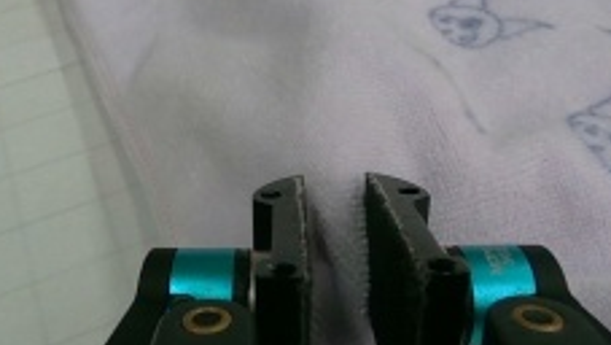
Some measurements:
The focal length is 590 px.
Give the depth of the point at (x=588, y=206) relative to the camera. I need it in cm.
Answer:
14.3 cm
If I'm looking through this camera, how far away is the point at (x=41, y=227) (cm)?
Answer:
16.0 cm
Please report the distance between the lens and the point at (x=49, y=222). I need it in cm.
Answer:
16.2 cm
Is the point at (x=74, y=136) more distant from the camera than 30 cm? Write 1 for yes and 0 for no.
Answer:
0
